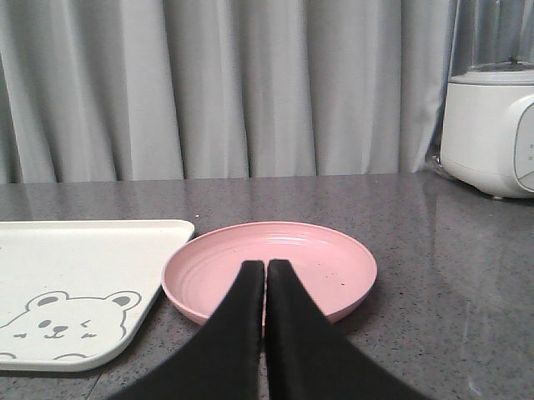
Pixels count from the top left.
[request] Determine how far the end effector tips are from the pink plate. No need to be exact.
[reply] 32 cm
